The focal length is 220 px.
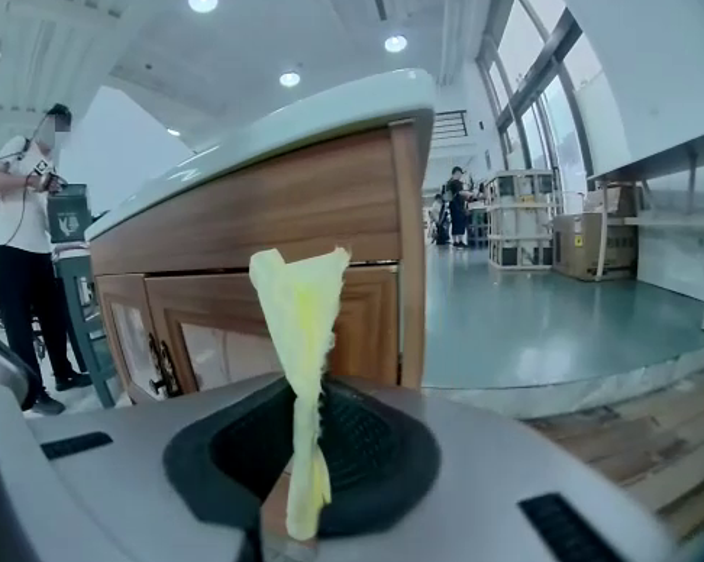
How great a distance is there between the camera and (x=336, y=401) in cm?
8.1

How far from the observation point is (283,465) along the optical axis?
0.084m

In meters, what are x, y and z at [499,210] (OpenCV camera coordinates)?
(1.418, -0.631, 1.892)

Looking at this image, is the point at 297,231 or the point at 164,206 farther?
the point at 164,206

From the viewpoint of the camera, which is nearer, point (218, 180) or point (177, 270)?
point (218, 180)

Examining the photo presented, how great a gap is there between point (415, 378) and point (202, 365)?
0.207m

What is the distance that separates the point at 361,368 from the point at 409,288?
5.7cm

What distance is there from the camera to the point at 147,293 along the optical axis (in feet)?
0.624

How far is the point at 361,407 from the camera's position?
7.1 centimetres

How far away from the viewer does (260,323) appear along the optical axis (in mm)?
148

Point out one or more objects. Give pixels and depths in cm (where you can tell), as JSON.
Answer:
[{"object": "person", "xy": [22, 251]}, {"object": "cloth", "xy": [300, 367], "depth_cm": 8.5}]

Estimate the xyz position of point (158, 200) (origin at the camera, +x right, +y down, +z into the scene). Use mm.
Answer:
(-183, -76, 151)

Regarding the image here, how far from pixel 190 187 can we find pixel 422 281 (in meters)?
0.184

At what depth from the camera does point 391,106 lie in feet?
0.288

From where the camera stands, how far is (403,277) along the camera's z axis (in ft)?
0.374

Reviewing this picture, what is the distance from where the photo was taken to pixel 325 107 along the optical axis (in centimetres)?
9.6

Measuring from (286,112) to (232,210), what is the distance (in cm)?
7.5

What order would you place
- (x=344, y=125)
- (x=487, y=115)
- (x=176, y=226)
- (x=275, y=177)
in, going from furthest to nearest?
(x=487, y=115) > (x=176, y=226) > (x=275, y=177) > (x=344, y=125)
